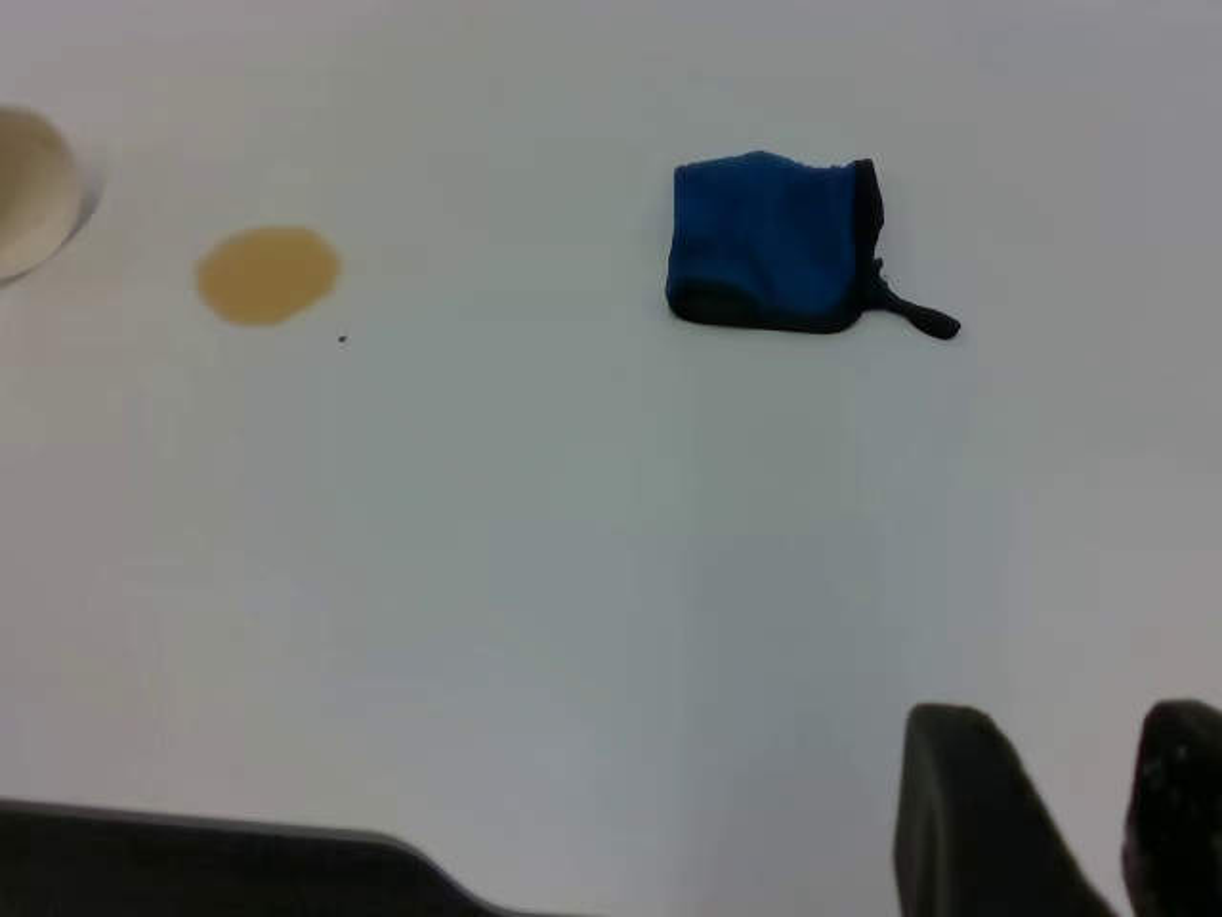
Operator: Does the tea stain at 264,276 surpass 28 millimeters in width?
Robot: Yes
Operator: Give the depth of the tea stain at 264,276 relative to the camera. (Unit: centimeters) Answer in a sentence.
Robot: Looking through the camera, the tea stain at 264,276 is about 62.0 centimeters away.
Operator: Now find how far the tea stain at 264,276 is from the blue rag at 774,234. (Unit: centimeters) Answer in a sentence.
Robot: In the real scene, the blue rag at 774,234 and the tea stain at 264,276 are separated by 27.1 centimeters, point to point.
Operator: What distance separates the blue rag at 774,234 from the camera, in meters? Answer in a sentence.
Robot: In camera coordinates, the blue rag at 774,234 has a depth of 0.616 meters.
